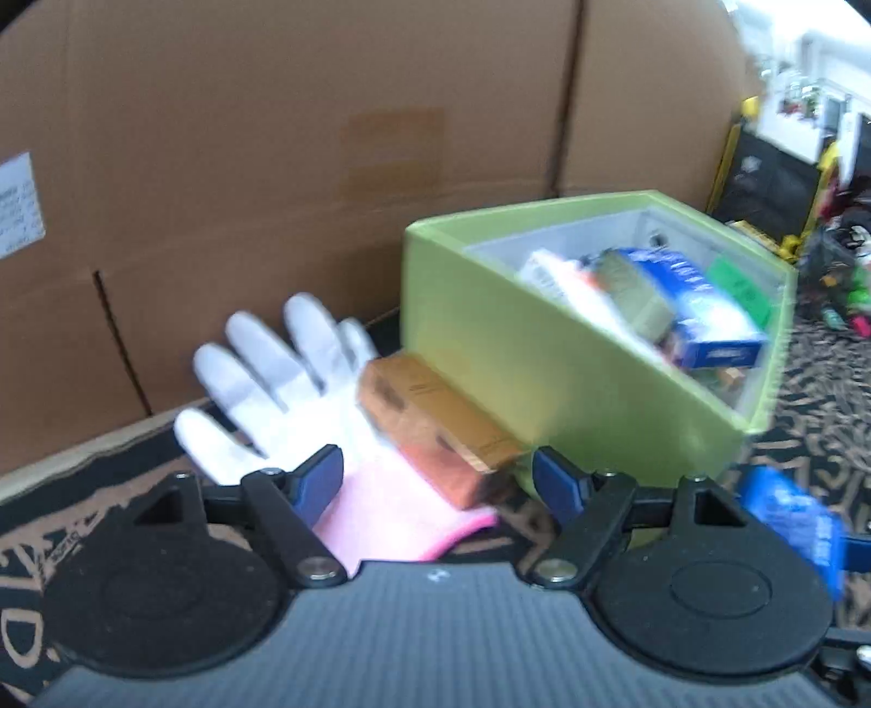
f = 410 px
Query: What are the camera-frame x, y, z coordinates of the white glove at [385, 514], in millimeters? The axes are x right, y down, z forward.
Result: (-21, 66, 157)
